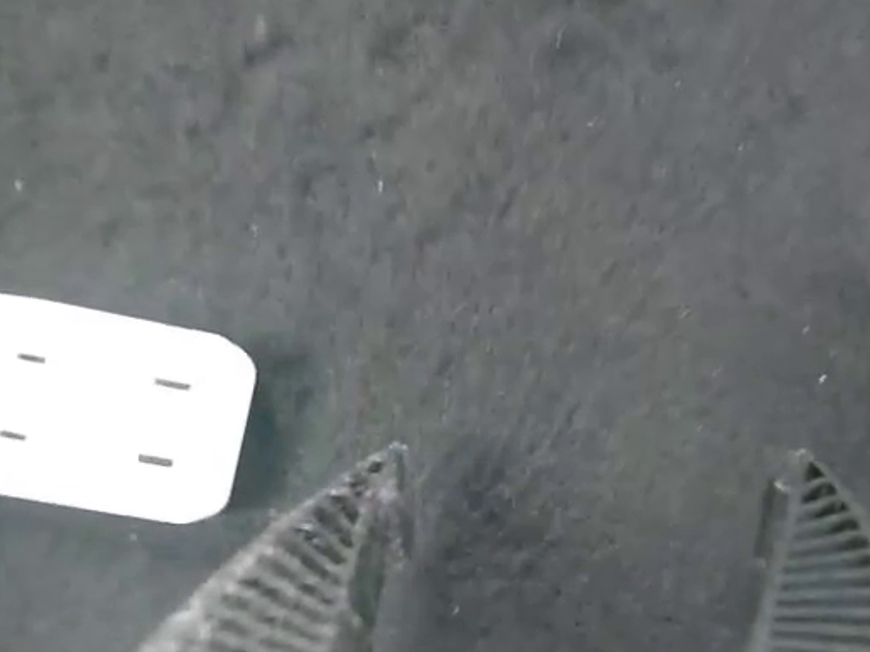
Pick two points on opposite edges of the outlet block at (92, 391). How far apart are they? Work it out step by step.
Physical size ≈ 3.1 cm
Endpoints: (73, 508), (106, 313)
Apparent size = √((106 − 73)² + (508 − 313)²) = 198 px
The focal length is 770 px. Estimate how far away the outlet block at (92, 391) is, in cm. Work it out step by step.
Depth = focal length × physical size / apparent size = 770 × 3.1 / 198 = 12.1 cm
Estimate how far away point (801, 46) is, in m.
0.17
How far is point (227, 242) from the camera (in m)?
0.14
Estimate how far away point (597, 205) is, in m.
0.15
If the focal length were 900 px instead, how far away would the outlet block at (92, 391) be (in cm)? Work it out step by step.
Depth = focal length × physical size / apparent size = 900 × 3.1 / 198 = 14.1 cm
